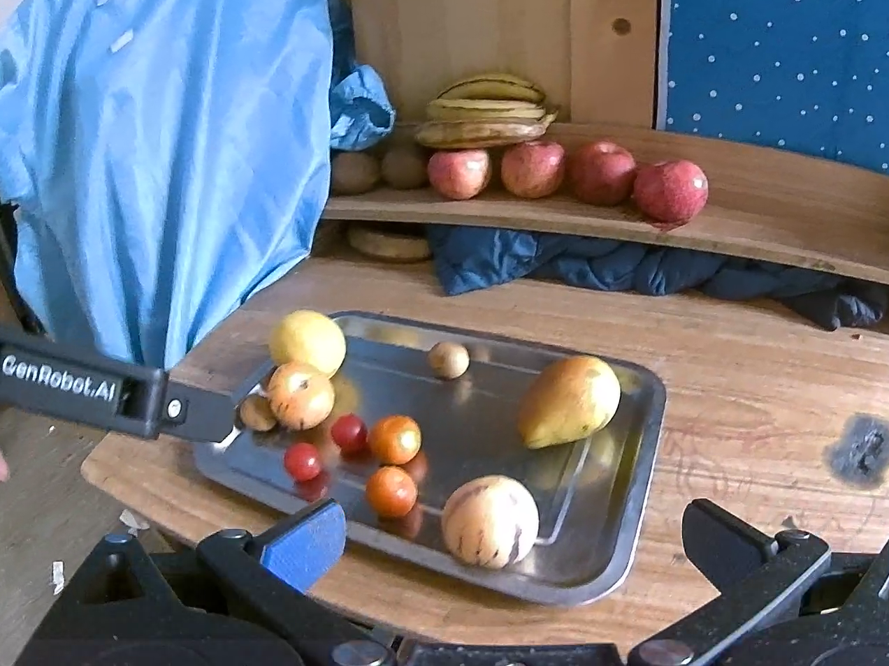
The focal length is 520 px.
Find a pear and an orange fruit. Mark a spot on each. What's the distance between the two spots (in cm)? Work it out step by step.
Pear: at (571, 398), depth ~ 31.6 cm
Orange fruit: at (393, 493), depth ~ 28.5 cm
Gap in the image plane ~ 11.6 cm
Depth gap = 31.6 - 28.5 = 3.1 cm
Distance = sqrt(gap in the image plane**2 + depth gap**2) = sqrt(11.6**2 + 3.1**2) = 12.0 cm
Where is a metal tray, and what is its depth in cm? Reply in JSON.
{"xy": [586, 487], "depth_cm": 31.2}
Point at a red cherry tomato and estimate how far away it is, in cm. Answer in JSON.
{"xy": [303, 459], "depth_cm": 30.9}
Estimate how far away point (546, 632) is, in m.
0.24
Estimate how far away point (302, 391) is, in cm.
33.4
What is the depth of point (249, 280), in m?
0.47
